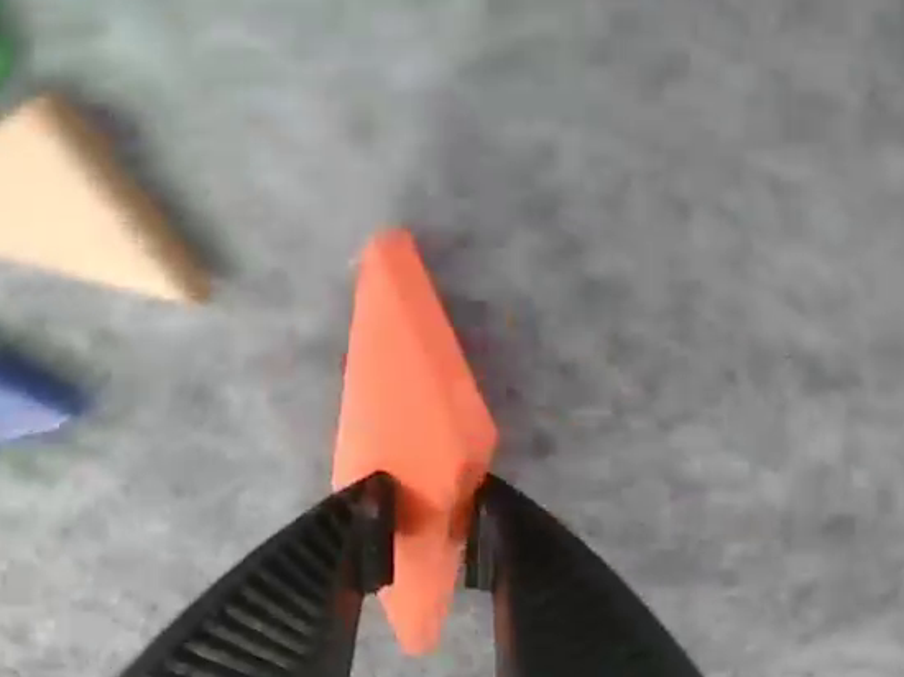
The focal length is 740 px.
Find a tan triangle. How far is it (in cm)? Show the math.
Pixel: (38, 194)
Edges: (57, 271), (94, 132)
Apparent span = √((94 - 57)² + (271 - 132)²) = 144 px
Real span ≈ 2.1 cm
Distance from the camera = focal length × real span / apparent span = 740 × 2.1 / 144 = 10.8 cm
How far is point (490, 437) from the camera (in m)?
0.109
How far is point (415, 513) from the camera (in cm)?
11.7
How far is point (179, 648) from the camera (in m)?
0.086
